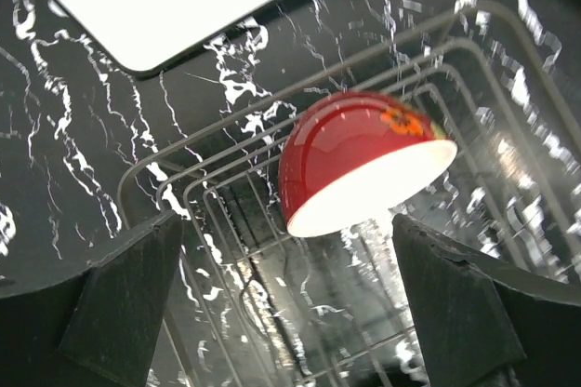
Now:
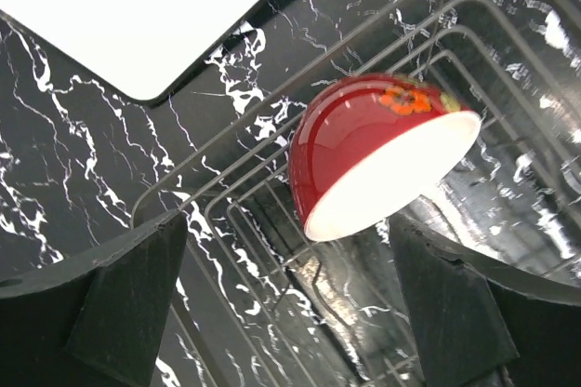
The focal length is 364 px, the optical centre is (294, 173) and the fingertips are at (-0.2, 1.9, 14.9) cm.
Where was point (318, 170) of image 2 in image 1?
[310, 170]
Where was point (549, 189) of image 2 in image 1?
[495, 221]
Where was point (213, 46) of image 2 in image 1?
[215, 33]
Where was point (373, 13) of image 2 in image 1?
[372, 37]
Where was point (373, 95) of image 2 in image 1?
[367, 111]
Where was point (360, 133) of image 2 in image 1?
[354, 144]
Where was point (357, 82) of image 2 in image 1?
[352, 97]
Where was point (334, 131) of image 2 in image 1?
[329, 138]
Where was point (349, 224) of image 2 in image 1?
[325, 224]
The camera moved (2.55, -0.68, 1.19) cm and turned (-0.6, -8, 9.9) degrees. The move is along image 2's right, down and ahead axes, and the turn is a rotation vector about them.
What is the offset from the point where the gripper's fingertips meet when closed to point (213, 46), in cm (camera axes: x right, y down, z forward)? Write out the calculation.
Match in image 1: (215, 33)
Lens distortion: small
Corrected for the turn = (215, 33) rotated by (0.6, 8, -9.9) degrees = (244, 43)
Parallax in x = 244 − 213 = 31 px
Pixels from centre = 244 − 294 = -50 px
Depth = (focal length × move right − pixels from centre × move ahead) / parallax = (364 × 2.55 − (-50) × 1.19) / 31 = (928.2 − (-59.5)) / 31 = 987.7 / 31 = 31.9 cm
Right of the camera = (x − centre x) × depth / focal length = (213 − 294) × 31.9 / 364 = -7.1 cm
Down from the camera = (y − centre y) × depth / focal length = (46 − 173) × 31.9 / 364 = -11.1 cm
From the fingertips = (right, down, depth) − fingertips = (-7.1, -11.1, 31.9) − (-0.2, 1.9, 14.9) = (-6.9, -13.0, 17.0) cm
Would closing now pinch that exact spot? no
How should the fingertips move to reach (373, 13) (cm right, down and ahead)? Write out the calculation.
Match in image 1: (372, 37)
Lens distortion: small
Corrected for the turn = (372, 37) rotated by (0.6, 8, -9.9) degrees = (401, 11)
Parallax in x = 401 − 373 = 28 px
Pixels from centre = 401 − 294 = 107 px
Depth = (focal length × move right − pixels from centre × move ahead) / parallax = (364 × 2.55 − 107 × 1.19) / 28 = (928.2 − 127.33) / 28 = 800.87 / 28 = 28.6 cm
Right of the camera ≈ 6.3 cm
Down from the camera ≈ -12.7 cm
From the fingertips = (right, down, depth) − fingertips = (6.3, -12.7, 28.6) − (-0.2, 1.9, 14.9) = (6.5, -14.6, 13.7) cm
Would closing now pinch that exact spot? no
